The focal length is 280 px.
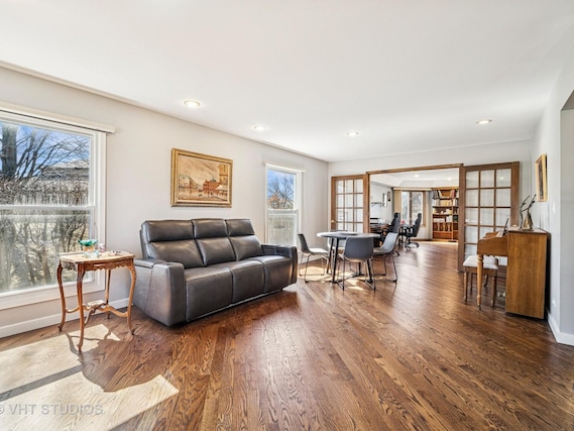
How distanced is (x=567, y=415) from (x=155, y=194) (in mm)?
3951

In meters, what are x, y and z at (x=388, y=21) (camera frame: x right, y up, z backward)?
(0.65, 1.24, -1.82)

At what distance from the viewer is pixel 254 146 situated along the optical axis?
4861 mm

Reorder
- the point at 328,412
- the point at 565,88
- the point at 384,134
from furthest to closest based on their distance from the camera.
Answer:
the point at 384,134, the point at 565,88, the point at 328,412

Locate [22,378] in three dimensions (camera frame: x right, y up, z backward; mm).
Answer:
(-1756, -1078, -1836)

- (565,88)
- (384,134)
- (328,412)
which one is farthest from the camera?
(384,134)

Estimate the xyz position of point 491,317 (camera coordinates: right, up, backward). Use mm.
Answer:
(2164, -1080, -3037)

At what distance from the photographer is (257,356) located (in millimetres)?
2157

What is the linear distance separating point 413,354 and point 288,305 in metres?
1.51

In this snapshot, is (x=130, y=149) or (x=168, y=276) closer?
(x=168, y=276)

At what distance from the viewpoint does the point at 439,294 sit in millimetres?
3874

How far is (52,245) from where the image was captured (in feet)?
8.95

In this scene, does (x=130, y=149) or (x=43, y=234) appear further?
(x=130, y=149)

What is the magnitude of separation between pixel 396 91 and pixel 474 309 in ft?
8.47

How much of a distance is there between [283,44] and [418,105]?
1.92m

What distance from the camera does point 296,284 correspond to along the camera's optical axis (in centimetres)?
434

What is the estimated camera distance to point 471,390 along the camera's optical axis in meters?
1.79

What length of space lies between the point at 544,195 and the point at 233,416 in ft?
12.4

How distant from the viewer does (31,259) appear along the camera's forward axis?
102 inches

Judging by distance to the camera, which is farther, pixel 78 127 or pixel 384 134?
pixel 384 134

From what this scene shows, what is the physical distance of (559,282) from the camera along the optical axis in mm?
2466

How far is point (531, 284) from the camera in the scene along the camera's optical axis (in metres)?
2.98

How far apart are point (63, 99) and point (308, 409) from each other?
340 cm
